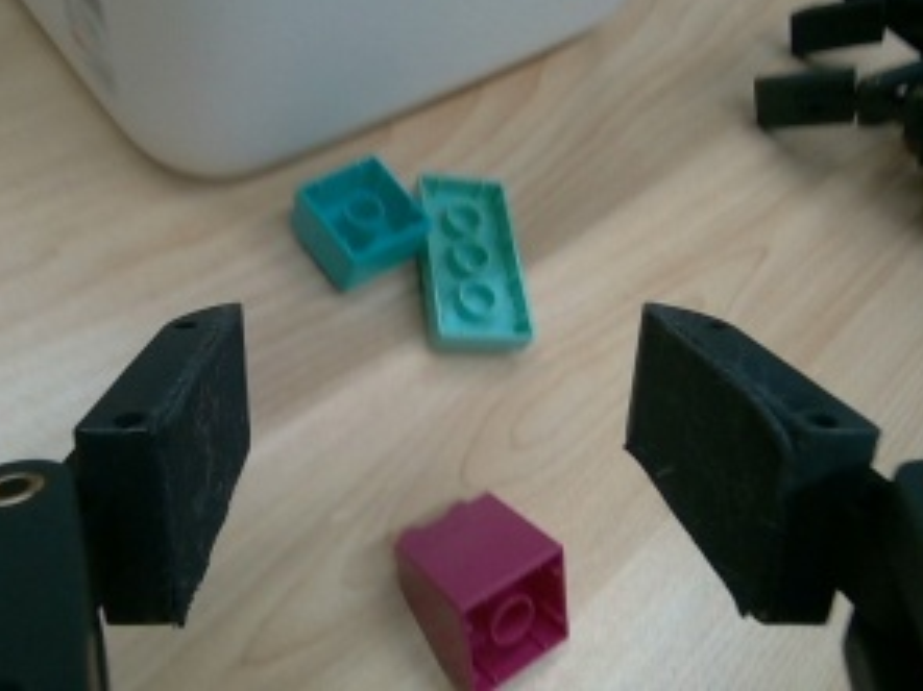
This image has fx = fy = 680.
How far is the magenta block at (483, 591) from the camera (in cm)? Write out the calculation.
Actual span ~ 4.0 cm
Edge pixels: (419, 624), (562, 553)
Apparent span = sqrt((562 - 419)**2 + (624 - 553)**2) = 160 px
Distance from the camera = focal length * actual span / apparent span = 680 * 4.0 / 160 = 17.0 cm
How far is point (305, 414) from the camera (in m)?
0.199
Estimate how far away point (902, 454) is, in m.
0.243
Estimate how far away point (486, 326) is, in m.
0.219
